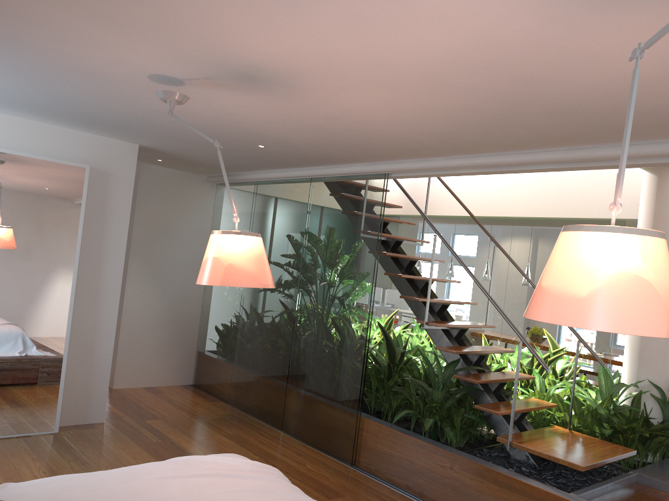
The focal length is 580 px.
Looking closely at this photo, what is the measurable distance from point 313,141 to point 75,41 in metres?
1.77

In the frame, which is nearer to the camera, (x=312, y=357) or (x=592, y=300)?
(x=592, y=300)

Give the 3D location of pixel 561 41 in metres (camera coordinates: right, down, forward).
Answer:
(0.74, -0.68, 1.88)

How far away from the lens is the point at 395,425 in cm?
454

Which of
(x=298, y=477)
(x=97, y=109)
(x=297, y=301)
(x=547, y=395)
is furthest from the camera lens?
(x=297, y=301)

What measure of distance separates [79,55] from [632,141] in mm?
2739

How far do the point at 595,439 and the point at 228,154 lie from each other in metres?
3.53

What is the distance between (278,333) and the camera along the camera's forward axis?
210 inches

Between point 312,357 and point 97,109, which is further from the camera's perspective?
point 312,357

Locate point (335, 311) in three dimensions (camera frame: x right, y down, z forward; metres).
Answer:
(0.01, 0.50, 4.77)

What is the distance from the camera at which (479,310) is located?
6632 millimetres

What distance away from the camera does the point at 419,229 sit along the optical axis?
743cm

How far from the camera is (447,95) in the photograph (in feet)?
8.48

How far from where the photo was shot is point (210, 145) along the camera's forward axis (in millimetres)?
4540

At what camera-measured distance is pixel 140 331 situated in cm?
609

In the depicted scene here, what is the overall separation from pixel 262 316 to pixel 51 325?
1.85 m

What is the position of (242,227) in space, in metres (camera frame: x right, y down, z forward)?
(-0.97, -0.24, 6.05)

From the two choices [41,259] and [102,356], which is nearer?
[41,259]

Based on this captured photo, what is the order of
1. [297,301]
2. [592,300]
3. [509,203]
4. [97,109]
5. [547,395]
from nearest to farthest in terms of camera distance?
[592,300] < [97,109] < [547,395] < [297,301] < [509,203]

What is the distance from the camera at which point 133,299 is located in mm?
6015

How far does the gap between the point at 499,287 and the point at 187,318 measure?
3.49 m

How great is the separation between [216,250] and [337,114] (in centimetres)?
111

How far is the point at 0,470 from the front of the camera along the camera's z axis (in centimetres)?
365
